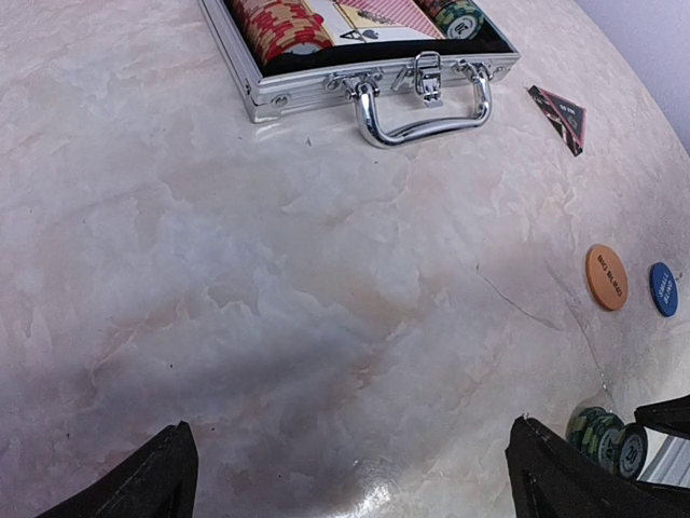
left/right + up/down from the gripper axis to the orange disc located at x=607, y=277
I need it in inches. 7.3 inches right, 1.0 inches down
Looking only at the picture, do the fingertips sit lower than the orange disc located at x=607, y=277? yes
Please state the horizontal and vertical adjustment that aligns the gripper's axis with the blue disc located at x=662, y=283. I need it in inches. 10.8 inches right, 1.6 inches down
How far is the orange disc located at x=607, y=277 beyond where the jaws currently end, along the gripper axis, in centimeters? 13.5 centimeters
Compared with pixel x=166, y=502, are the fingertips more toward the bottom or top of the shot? top
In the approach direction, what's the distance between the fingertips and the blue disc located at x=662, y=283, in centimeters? 15.2 centimeters
